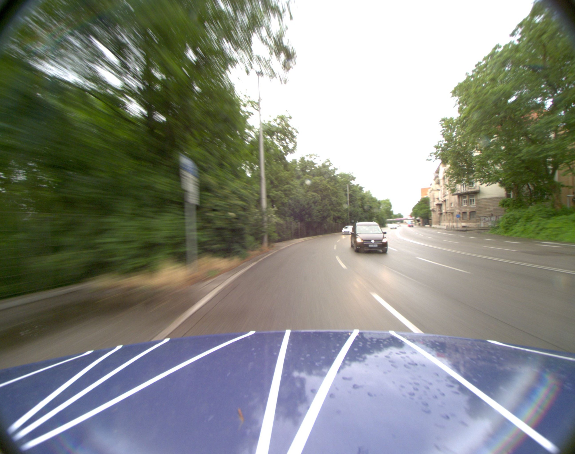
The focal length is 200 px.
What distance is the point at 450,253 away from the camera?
37.9ft

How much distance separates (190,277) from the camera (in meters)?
6.23

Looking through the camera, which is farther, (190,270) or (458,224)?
(458,224)

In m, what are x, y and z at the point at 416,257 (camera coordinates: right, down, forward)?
(6.51, 1.44, 10.26)

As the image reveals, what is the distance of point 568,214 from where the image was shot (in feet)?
65.8

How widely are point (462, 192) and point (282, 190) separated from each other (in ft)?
130

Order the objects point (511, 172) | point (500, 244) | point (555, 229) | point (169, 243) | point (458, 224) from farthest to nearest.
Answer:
point (458, 224)
point (511, 172)
point (555, 229)
point (500, 244)
point (169, 243)

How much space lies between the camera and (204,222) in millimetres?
7333

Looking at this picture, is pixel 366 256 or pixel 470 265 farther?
pixel 366 256

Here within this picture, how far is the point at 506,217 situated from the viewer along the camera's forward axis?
81.2 ft

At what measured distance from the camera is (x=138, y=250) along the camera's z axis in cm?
611

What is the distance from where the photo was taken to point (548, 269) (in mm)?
7186

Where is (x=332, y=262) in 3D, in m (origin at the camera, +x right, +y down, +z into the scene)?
(2.03, 1.54, 9.25)

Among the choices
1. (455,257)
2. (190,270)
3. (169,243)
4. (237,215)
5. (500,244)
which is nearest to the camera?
(190,270)

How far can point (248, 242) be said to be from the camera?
1044 centimetres

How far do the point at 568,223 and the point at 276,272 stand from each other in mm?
25929

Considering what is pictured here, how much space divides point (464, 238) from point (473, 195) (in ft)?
96.4

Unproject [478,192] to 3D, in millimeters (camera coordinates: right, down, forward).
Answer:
(39189, -7658, 41693)

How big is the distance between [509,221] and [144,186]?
35375 mm

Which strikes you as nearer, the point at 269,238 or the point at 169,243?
the point at 169,243

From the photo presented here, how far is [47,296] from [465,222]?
193ft

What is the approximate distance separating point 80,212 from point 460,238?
2932 centimetres

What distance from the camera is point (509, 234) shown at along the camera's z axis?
23362 mm
